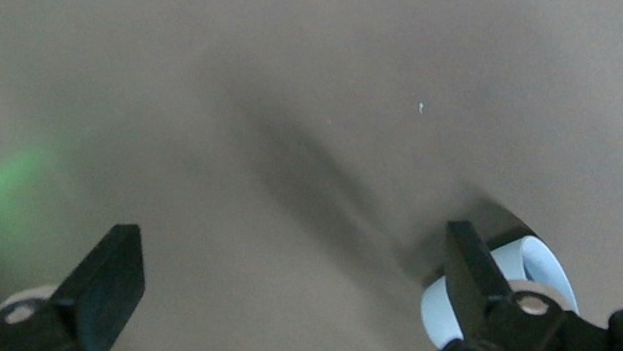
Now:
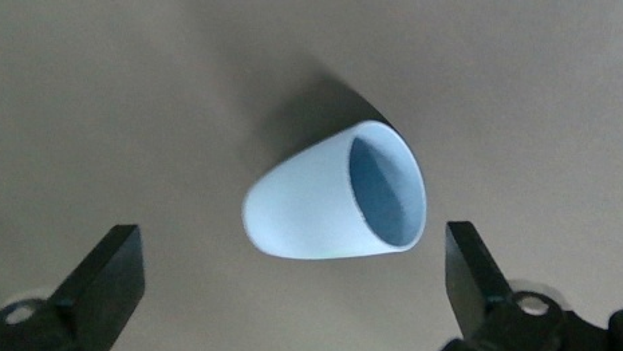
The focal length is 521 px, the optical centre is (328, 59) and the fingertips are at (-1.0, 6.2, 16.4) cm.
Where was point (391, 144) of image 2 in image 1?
[542, 255]
